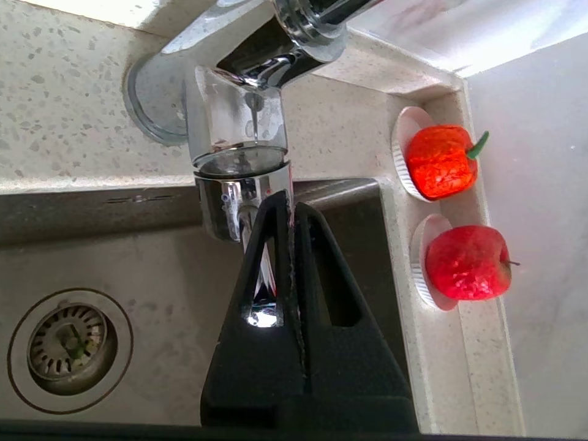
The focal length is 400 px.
Before the grasp: does the drain at (71,340) fit within a 4.8 centimetres grip aperture? Return JSON. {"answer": false}
If I'm looking through this camera, how far away is the drain at (71,340)? [cm] Return JSON. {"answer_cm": 39.4}
